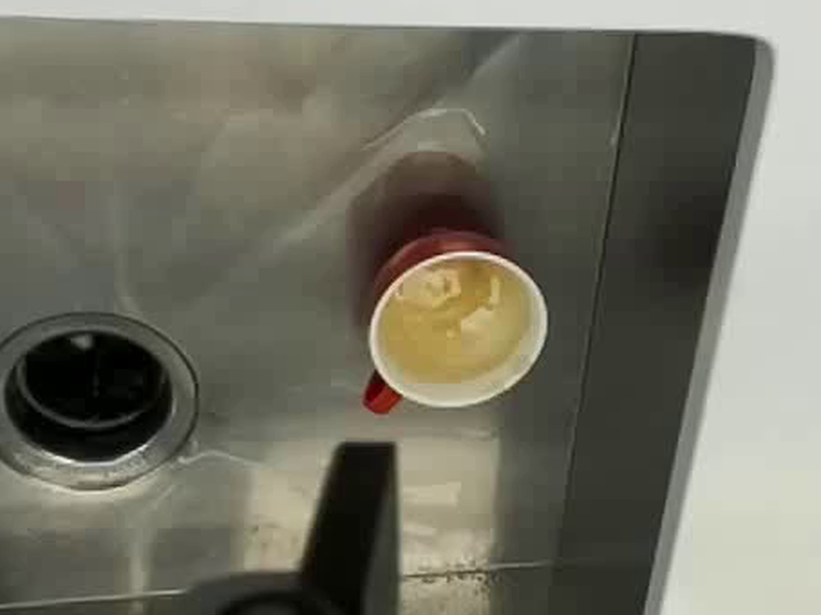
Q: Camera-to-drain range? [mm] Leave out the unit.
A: 728
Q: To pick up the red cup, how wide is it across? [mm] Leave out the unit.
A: 92
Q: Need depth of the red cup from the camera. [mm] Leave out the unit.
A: 716
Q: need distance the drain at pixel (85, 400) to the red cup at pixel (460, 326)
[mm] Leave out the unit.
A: 210
